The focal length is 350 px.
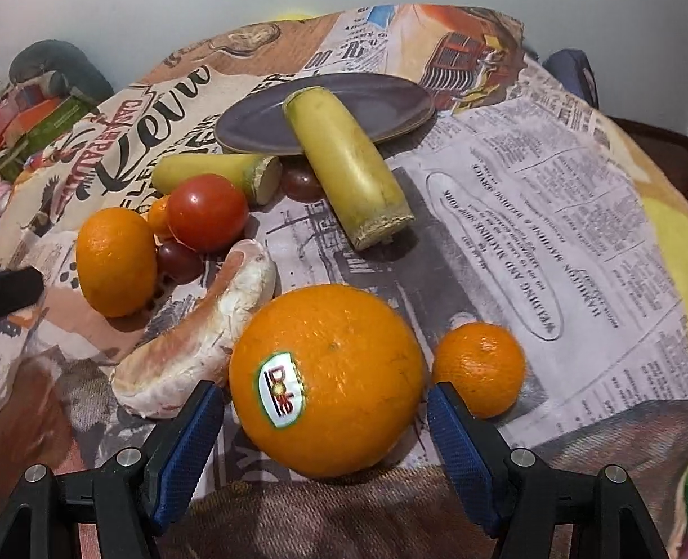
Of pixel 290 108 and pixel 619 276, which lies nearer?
pixel 619 276

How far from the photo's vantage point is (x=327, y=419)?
87mm

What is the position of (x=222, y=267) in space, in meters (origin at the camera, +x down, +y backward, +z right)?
(-0.007, -0.173, -0.063)

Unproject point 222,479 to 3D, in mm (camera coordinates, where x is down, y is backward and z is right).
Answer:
(72, -106, -44)

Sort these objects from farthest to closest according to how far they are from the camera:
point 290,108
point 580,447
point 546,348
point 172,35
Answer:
point 172,35 > point 290,108 > point 546,348 > point 580,447

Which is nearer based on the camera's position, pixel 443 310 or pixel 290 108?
pixel 443 310

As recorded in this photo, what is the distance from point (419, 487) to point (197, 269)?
160 millimetres

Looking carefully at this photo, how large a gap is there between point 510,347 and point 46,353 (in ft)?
0.793

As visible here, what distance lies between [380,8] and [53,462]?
27.78 inches

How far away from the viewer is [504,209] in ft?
0.625

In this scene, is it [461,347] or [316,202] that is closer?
[461,347]

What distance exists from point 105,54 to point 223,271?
5.424ft

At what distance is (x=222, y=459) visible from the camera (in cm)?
11.4

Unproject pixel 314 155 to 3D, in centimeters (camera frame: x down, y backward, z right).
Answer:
(-7.0, -18.7, -1.6)

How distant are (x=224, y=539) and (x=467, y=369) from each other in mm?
103

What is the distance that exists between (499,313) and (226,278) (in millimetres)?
129

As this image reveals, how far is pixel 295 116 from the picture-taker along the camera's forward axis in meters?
0.194

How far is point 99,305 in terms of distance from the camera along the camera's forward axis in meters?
0.155

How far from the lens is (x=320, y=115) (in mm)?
185

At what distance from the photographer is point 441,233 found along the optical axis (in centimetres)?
18.6

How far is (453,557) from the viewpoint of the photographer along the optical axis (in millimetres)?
83

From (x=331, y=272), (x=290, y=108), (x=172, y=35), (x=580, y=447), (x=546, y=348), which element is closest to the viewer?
(x=580, y=447)

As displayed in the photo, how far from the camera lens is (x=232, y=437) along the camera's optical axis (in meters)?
0.123
